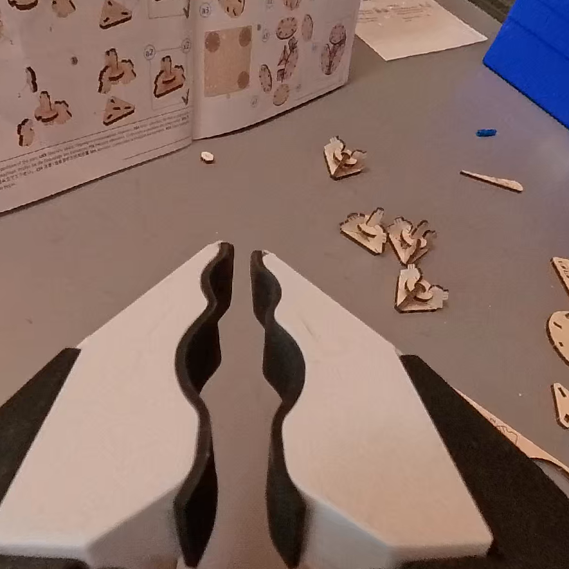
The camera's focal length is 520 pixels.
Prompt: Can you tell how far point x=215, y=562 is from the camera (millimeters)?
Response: 186 mm

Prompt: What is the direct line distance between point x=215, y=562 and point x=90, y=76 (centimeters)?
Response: 22.8 cm

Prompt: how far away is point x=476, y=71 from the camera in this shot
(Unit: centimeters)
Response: 59.1 cm

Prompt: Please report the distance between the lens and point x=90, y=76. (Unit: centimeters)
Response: 25.5 cm

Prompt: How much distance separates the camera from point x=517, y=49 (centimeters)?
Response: 57.7 cm

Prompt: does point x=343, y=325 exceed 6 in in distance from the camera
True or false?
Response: False

